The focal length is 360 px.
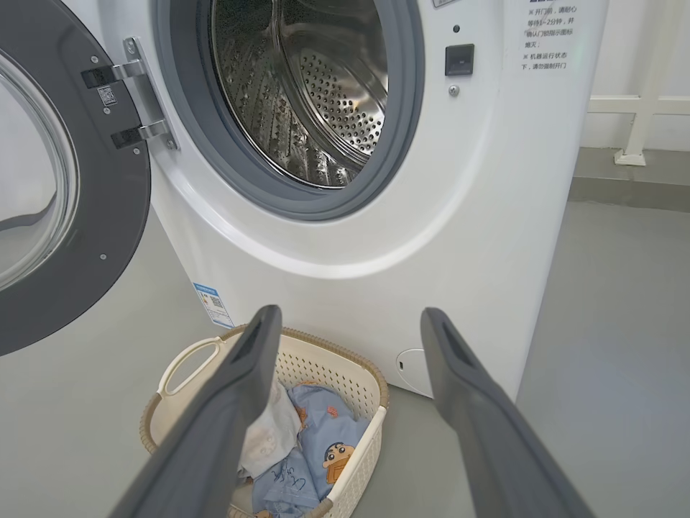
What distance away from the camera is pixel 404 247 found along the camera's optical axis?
38.6 centimetres

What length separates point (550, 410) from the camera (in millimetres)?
489

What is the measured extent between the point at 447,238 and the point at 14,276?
1.618ft

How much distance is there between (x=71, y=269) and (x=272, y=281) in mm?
252

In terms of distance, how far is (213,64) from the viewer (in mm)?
425

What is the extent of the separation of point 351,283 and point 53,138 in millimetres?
372

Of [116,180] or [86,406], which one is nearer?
[116,180]

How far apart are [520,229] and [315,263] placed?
260 millimetres

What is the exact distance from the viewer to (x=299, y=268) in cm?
48.4

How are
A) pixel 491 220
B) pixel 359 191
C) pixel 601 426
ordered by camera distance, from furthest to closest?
pixel 601 426
pixel 359 191
pixel 491 220

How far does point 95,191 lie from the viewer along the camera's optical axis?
412 mm

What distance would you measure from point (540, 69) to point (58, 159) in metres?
0.475

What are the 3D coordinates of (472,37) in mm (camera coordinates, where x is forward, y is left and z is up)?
(249, -91, 158)

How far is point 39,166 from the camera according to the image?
15.13 inches

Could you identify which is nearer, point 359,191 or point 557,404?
point 359,191

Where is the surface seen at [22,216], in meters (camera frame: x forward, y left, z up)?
(0.396, 0.378, 0.050)

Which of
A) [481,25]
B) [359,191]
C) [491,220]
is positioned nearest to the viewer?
[481,25]

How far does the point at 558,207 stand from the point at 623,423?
1.236 ft

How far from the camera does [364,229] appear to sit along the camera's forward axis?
407 millimetres

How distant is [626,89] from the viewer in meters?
0.850

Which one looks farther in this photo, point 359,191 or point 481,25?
point 359,191

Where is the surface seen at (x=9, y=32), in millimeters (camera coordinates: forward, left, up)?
(315, 324, 219)

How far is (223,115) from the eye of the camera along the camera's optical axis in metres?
0.444
